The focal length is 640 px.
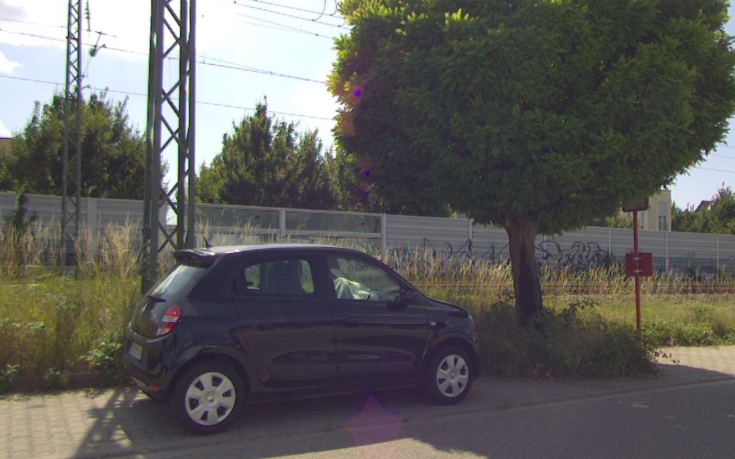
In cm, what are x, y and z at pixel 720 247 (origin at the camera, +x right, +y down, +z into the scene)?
(2334, 113, 4236)

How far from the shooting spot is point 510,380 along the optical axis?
789 cm

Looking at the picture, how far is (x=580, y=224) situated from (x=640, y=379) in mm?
2243

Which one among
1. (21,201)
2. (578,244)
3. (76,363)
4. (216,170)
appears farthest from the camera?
(578,244)

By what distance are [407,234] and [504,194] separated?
22.7 m

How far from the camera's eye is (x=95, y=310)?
777cm

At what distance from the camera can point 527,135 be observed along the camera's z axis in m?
7.34

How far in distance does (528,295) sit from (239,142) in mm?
24319

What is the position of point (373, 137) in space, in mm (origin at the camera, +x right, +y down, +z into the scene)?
(101, -1396, 10220)

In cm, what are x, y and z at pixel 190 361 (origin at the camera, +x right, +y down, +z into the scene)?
(-148, 106, 536)

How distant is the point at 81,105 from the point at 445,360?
2395cm

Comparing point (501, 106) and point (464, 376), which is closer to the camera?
point (464, 376)

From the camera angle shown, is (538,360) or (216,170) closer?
(538,360)

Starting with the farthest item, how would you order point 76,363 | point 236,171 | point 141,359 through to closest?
point 236,171
point 76,363
point 141,359

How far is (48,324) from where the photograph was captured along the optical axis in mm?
7171

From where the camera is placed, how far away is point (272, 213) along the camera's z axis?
29.0 metres

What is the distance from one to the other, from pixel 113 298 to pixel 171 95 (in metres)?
3.07

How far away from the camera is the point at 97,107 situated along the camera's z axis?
95.5ft

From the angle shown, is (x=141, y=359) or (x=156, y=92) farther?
(x=156, y=92)

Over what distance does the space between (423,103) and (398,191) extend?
186cm

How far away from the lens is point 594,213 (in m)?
9.21

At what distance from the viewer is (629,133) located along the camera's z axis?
7.75 metres

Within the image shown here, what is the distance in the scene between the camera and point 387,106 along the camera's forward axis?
27.5ft
